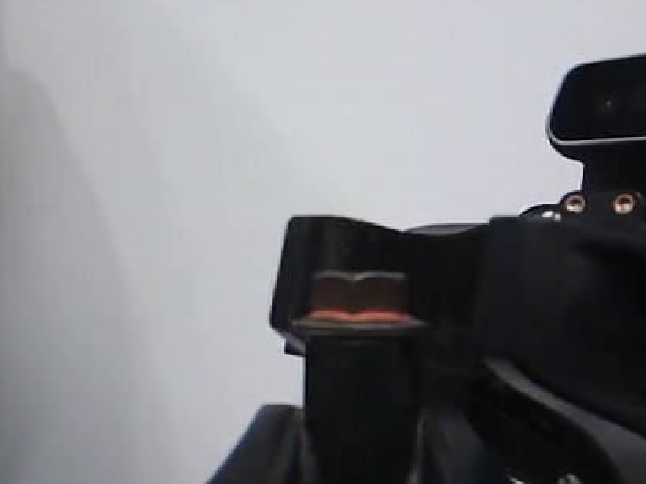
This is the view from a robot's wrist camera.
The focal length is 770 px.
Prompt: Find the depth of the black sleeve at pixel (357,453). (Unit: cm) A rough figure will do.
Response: 11 cm

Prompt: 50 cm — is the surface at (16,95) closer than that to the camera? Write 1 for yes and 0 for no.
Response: 0

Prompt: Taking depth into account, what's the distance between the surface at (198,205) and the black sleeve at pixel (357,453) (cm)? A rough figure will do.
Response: 73 cm

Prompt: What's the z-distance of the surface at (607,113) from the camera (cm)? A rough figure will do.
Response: 22 cm

